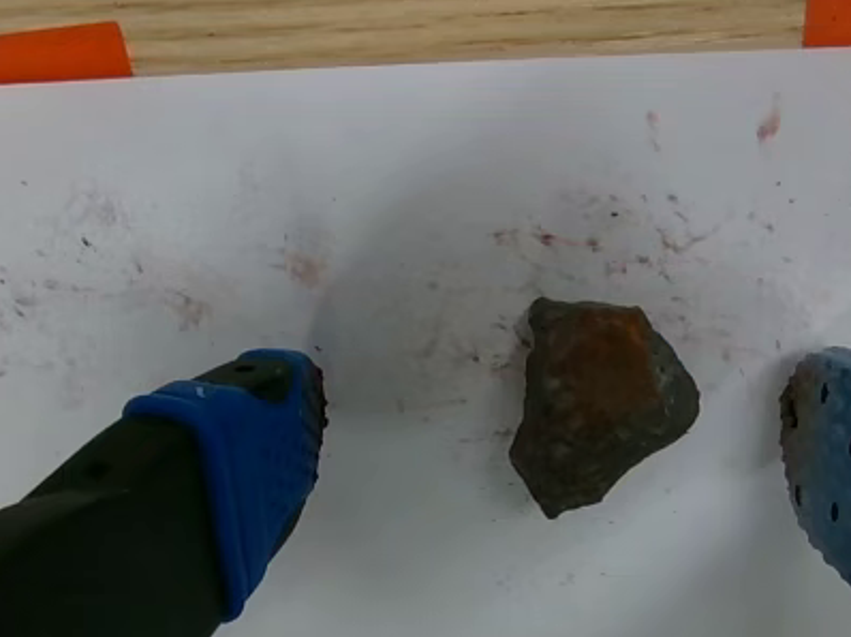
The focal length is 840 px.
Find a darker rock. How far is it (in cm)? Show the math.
Pixel: (612, 396)
Endpoints: (511, 446), (655, 331)
Apparent size = √((655 − 511)² + (446 − 331)²) = 184 px
Real size ≈ 2.5 cm
Depth = focal length × real size ÷ apparent size = 840 × 2.5 ÷ 184 = 11.4 cm
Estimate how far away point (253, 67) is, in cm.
10.5
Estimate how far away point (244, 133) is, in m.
0.107
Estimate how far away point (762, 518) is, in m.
0.127
